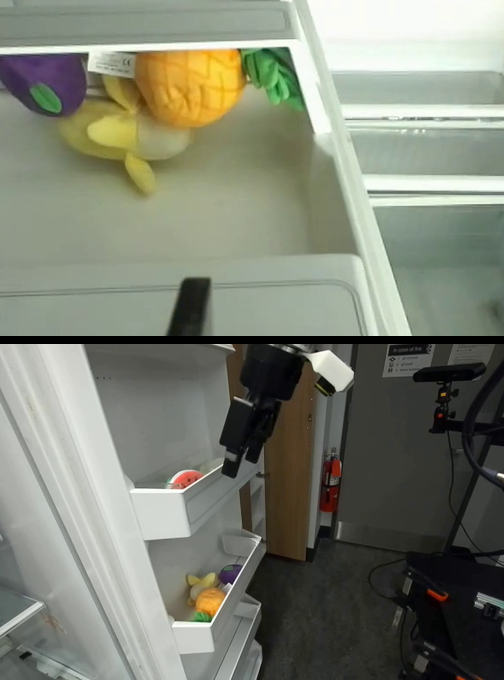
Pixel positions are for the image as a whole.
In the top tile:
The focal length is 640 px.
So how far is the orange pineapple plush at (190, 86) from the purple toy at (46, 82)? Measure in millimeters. 127 mm
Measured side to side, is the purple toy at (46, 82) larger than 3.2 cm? yep
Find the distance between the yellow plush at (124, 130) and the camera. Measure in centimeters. 58.7 cm
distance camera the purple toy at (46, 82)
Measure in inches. 21.6 in
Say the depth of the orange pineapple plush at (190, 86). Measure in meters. 0.528 m
